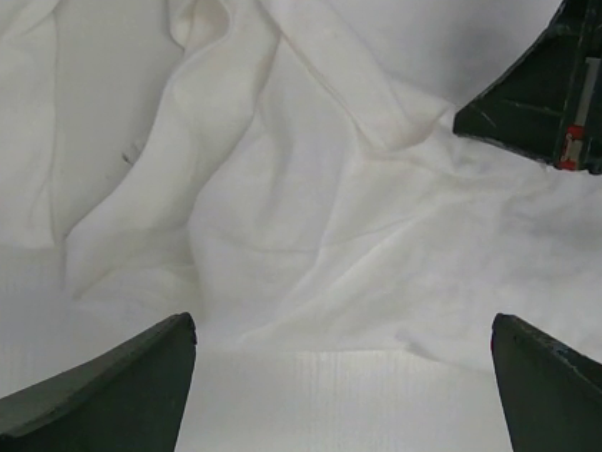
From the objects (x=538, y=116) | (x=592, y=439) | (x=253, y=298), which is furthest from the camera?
(x=253, y=298)

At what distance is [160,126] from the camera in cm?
30.5

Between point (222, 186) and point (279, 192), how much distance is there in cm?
3.0

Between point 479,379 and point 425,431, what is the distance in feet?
0.15

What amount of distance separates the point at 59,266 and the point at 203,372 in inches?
3.58

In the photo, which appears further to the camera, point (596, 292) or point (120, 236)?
point (596, 292)

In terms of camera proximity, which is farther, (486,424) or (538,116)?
(486,424)

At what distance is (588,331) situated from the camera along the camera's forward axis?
0.34 meters

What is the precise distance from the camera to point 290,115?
0.30m

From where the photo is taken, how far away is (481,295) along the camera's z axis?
32.7cm

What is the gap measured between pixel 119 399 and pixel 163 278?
203mm

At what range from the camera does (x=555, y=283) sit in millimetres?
334

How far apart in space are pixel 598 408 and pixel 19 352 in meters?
0.28

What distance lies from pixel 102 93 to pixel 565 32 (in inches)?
9.16

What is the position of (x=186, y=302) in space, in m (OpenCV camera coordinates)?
(-0.060, 0.041, 0.301)

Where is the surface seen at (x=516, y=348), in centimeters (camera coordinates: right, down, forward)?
(5.0, 2.8, 12.4)

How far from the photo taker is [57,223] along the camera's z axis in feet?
0.97

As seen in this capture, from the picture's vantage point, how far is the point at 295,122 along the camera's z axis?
0.982 feet

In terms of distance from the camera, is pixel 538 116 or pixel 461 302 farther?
pixel 461 302

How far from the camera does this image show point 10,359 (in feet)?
0.93

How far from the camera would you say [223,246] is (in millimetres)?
308

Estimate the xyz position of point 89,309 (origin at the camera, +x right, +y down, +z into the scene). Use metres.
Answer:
(-0.108, 0.043, 0.293)

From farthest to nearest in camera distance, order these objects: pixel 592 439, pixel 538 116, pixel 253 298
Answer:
pixel 253 298 → pixel 538 116 → pixel 592 439
